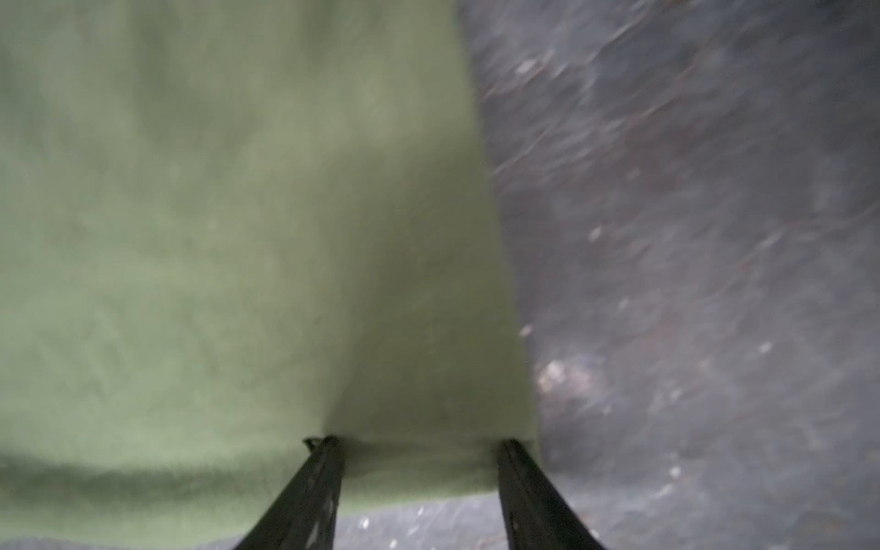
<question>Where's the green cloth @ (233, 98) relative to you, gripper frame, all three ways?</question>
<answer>0.044 meters to the left / 0.090 meters up / 0.023 meters forward</answer>
